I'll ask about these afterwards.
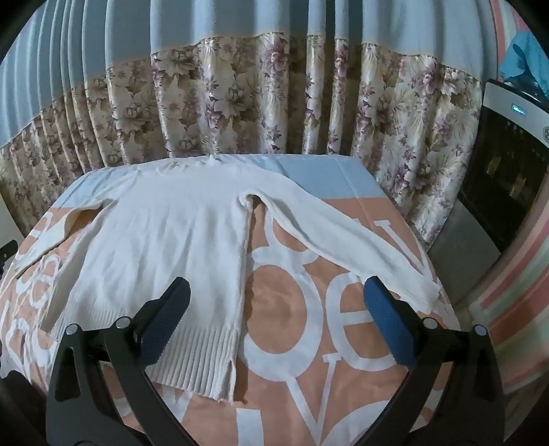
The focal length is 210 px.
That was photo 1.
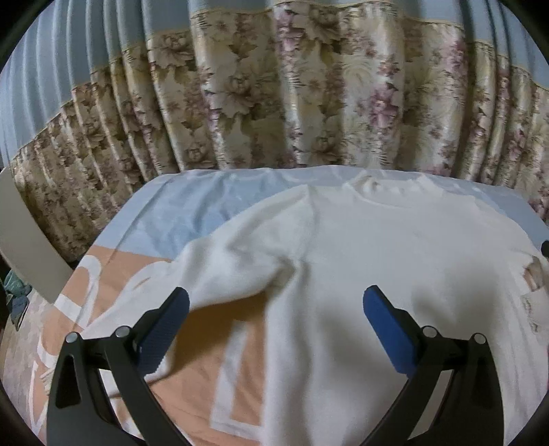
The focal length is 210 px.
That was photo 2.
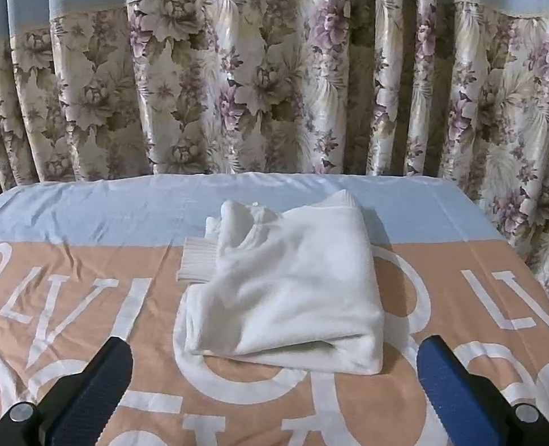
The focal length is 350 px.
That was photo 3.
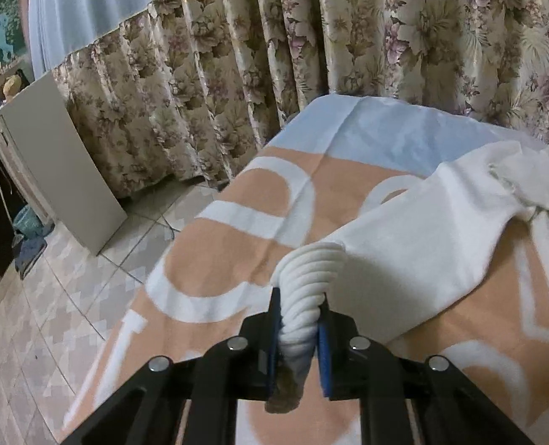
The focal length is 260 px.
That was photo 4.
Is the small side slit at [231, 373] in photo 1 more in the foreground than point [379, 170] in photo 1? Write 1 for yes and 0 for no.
1
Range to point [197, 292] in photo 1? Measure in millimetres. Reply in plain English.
Depth: 261 millimetres.
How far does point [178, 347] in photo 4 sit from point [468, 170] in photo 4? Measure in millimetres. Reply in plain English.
My estimate is 353 millimetres.
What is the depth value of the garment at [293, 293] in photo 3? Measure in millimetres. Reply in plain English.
Looks like 317 millimetres.
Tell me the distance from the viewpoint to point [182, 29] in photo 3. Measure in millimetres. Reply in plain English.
Roughly 751 millimetres.
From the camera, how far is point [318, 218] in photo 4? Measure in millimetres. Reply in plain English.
241 millimetres or so.
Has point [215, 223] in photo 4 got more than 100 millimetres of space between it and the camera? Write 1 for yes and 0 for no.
1
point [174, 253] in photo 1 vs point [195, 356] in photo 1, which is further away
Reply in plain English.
It would be point [174, 253] in photo 1.
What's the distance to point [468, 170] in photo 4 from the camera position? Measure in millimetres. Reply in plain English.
It's about 245 millimetres away.
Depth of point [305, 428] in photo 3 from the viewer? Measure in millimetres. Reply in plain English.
About 245 millimetres.
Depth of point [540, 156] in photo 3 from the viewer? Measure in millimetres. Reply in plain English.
Estimated at 616 millimetres.
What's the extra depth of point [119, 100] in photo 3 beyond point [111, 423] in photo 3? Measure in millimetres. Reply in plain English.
About 619 millimetres.
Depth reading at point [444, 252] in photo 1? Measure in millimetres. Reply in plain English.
About 703 millimetres from the camera.
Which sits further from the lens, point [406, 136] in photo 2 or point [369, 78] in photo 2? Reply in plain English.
Point [406, 136] in photo 2, by depth.
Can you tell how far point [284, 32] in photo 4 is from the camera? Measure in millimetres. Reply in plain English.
Close to 551 millimetres.
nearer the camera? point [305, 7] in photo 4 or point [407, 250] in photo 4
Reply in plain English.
That would be point [407, 250] in photo 4.
